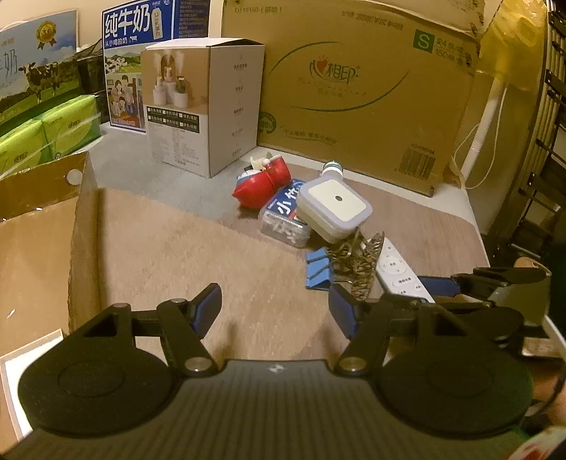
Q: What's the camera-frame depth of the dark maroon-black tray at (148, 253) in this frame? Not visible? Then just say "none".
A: none
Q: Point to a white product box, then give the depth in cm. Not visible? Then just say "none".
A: (201, 106), 28.8 cm
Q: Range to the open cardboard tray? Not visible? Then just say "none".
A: 17.3 cm
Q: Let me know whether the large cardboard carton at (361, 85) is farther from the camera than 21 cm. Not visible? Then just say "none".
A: Yep
